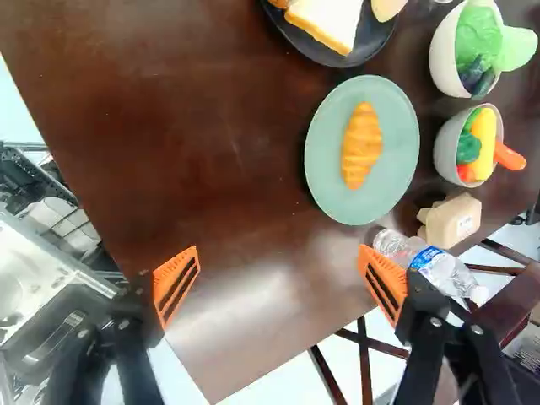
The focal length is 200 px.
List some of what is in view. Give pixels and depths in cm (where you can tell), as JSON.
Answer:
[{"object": "croissant", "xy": [362, 146], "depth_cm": 33.1}, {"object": "bench", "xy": [127, 152], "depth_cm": 25.3}, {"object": "green plate", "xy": [325, 161], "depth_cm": 35.5}, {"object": "water bottle", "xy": [434, 268]}, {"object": "black plate", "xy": [371, 44], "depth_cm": 32.7}]

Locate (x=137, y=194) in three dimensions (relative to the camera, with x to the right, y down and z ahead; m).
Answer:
(-0.186, -0.020, 0.268)

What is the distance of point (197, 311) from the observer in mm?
335

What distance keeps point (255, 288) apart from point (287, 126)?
0.940ft

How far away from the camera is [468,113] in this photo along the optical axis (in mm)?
371

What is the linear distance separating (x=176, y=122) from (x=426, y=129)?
489mm

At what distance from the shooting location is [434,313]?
0.362ft

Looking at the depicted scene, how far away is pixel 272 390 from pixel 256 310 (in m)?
1.38

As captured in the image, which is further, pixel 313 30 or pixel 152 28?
pixel 313 30

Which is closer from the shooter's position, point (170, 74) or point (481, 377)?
point (481, 377)

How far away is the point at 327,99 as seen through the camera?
0.32m

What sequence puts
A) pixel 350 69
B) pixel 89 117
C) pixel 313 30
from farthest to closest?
pixel 350 69
pixel 313 30
pixel 89 117

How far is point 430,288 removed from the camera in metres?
0.12

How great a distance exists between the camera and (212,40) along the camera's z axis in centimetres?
25.9

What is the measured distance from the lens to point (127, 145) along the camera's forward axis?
252 mm

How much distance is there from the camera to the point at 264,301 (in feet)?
1.25

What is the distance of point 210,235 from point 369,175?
12.53 inches

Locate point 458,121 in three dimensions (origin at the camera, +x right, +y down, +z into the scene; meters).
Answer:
(0.349, -0.169, 0.383)
